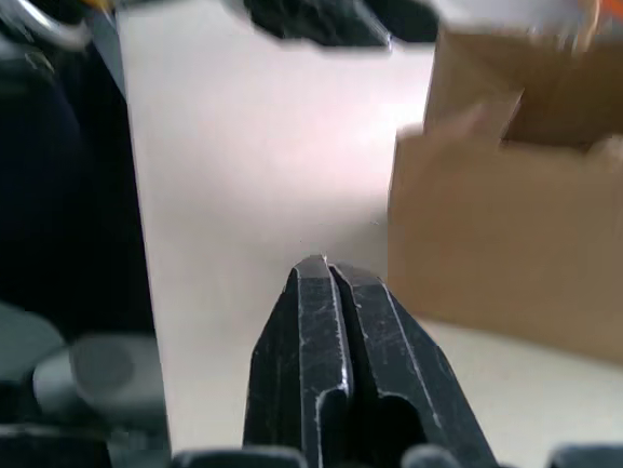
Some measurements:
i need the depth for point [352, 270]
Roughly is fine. 0.08 meters.
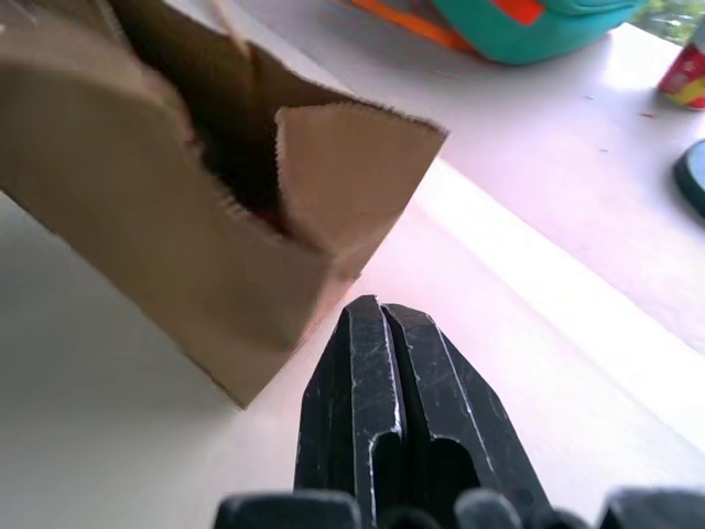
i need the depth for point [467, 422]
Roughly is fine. 0.06 meters.
